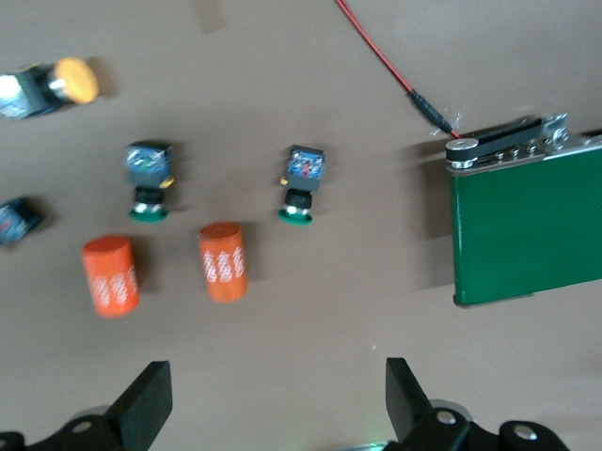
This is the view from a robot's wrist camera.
side-to-side offset of the orange cylinder at 107,257 from fingertips
Give it in mm. Use signs: + is right.
-196
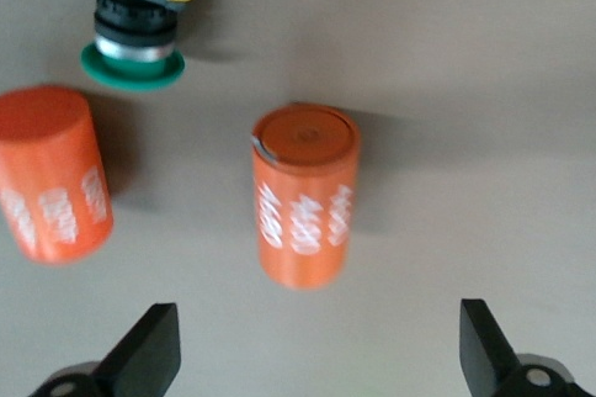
side-to-side offset of the orange cylinder at 32,135 from fingertips
Give it in mm. Use signs: + is right.
-127
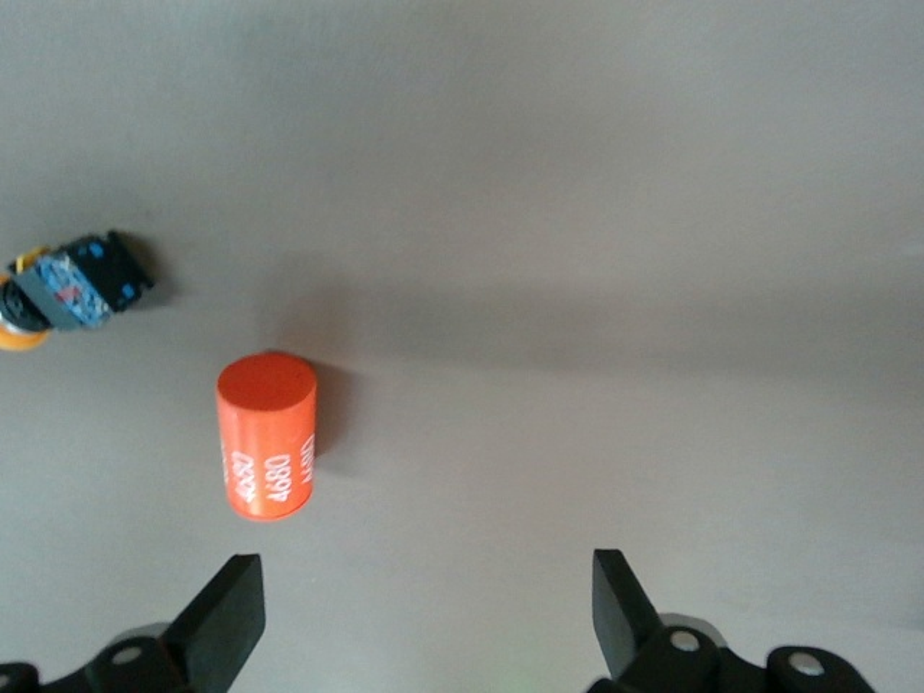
side-to-side offset of the orange cylinder at 267,390 from fingertips
Give it in mm. Positive means right.
-83
